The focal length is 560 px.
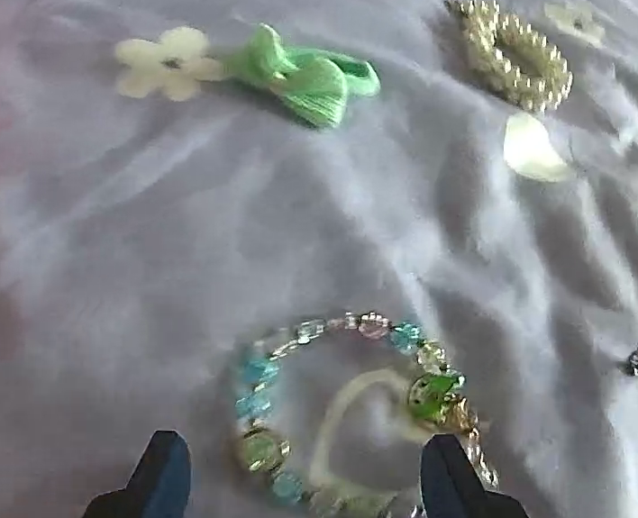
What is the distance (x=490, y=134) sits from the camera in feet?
0.69

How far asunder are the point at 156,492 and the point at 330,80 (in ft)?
0.46

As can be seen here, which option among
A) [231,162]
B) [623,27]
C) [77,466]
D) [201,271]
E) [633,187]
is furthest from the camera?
[623,27]

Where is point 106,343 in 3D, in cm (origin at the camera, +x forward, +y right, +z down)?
(13.4, -5.4, 2.1)

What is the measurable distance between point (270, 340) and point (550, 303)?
0.09 meters

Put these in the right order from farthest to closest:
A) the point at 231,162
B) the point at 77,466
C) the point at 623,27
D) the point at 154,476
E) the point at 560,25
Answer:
the point at 623,27 > the point at 560,25 > the point at 231,162 > the point at 77,466 > the point at 154,476

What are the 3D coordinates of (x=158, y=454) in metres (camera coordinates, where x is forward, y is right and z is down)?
(0.101, -0.031, 0.038)

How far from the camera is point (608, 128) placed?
0.24 metres

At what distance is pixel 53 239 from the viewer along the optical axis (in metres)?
0.15

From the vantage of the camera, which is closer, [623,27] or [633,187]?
[633,187]

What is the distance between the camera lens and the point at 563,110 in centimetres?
23.8

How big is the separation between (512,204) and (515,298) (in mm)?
41

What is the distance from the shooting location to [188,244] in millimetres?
156

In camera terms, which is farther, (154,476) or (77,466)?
(77,466)

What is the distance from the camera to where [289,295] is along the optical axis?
0.15m

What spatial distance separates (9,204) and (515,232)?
0.17 metres

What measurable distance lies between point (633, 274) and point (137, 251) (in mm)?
176

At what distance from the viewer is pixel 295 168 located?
0.18 m

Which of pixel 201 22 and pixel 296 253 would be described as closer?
pixel 296 253

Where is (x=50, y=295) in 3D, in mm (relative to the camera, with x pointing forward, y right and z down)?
(138, -72, 9)

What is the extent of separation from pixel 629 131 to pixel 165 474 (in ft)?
0.86

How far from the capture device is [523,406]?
14.8cm

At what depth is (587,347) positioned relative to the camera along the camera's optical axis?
16.5 centimetres
